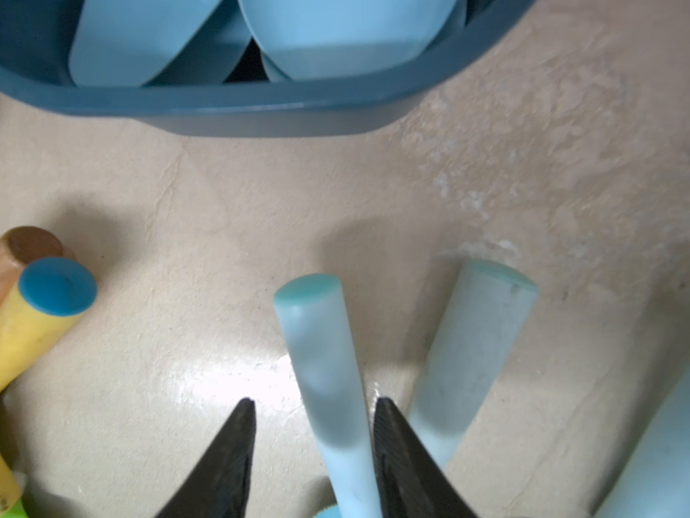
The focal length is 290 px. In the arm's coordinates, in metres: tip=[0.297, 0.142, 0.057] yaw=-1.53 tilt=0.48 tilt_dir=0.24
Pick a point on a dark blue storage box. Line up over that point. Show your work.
Dark blue storage box: at (10, 38)
Spot straight below the gripper: (320, 404)
Offset right in the image ≈ -0.092 m
Offset up in the image ≈ 0.112 m
Image right, in the arm's axes = (cos(yaw), sin(yaw)) = (cos(-1.53), sin(-1.53)) = (0.041, -0.999)
Image up, in the arm's axes = (-sin(yaw), cos(yaw)) = (0.999, 0.041)
Move = offset right × image right + offset up × image up = -0.092 × (0.041, -0.999) + 0.112 × (0.999, 0.041) = (0.108, 0.097) m
Target = tip + move = (0.297, 0.142) + (0.108, 0.097) = (0.405, 0.239) m
Distance to move = √(0.108² + 0.097²) = 0.145 m
Lined up before moving (within 0.02 m)? 0.145 ≥ 0.02, so no
